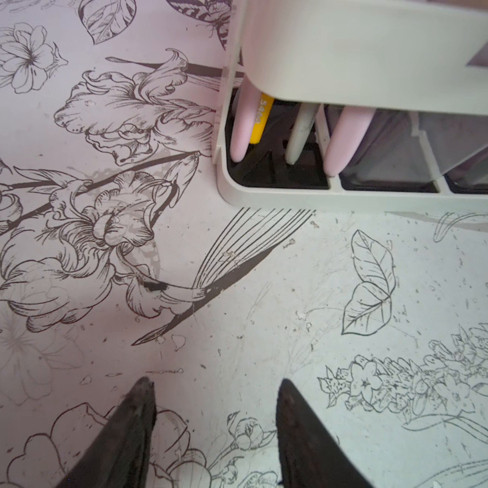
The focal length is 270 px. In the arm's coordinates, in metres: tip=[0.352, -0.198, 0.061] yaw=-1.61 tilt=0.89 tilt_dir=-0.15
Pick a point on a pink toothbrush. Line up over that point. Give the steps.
Pink toothbrush: at (356, 117)
Where the gripper would land: (204, 384)
Gap right in the picture ≈ 0.067 m
Gap up in the picture ≈ 0.112 m
Picture right, in the arm's axes = (cos(yaw), sin(yaw)) = (cos(-1.61), sin(-1.61)) = (-0.039, -0.999)
Picture up, in the arm's axes = (-sin(yaw), cos(yaw)) = (0.999, -0.039)
Move = gap right × picture right + gap up × picture up = 0.067 × (-0.039, -0.999) + 0.112 × (0.999, -0.039) = (0.109, -0.071) m
Target = tip + move = (0.352, -0.198) + (0.109, -0.071) = (0.461, -0.269) m
Distance to move = √(0.109² + (-0.071)²) = 0.130 m
Lined up already (within 0.02 m)? 0.130 ≥ 0.02, so no
